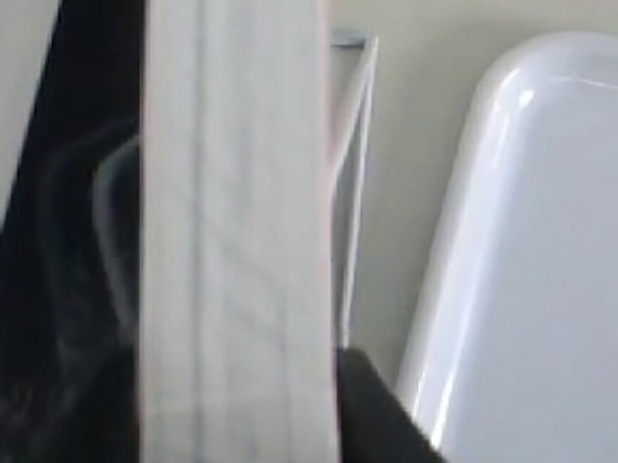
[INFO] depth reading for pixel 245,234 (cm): 8.5
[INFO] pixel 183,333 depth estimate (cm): 8.5
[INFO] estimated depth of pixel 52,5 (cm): 13.9
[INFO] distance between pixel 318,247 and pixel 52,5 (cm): 7.1
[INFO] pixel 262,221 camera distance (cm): 8.5
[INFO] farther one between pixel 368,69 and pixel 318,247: pixel 368,69
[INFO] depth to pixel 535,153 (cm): 33.6
